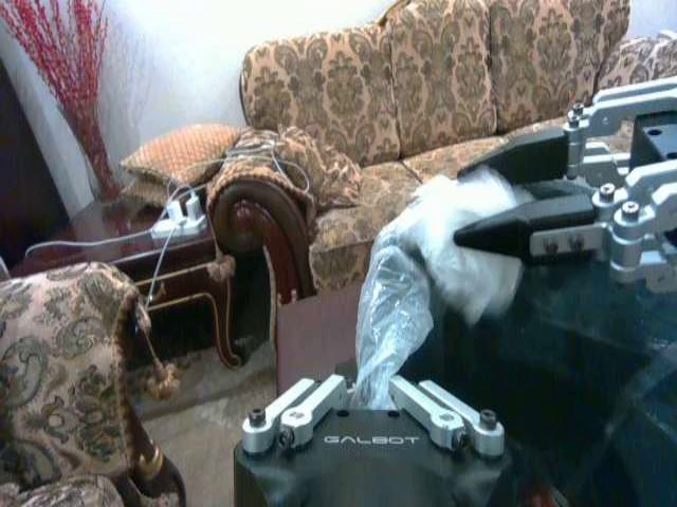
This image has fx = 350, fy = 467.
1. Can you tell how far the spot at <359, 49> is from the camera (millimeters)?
Its depth is about 1676 millimeters.
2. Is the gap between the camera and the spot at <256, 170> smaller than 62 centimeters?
no
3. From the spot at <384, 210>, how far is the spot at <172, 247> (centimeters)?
My estimate is 80.1 centimeters.
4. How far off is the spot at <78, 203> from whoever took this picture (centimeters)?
That's 198.0 centimeters.
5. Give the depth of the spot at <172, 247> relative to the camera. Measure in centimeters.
About 128.3 centimeters from the camera.
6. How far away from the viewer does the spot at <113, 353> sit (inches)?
That's 29.2 inches.
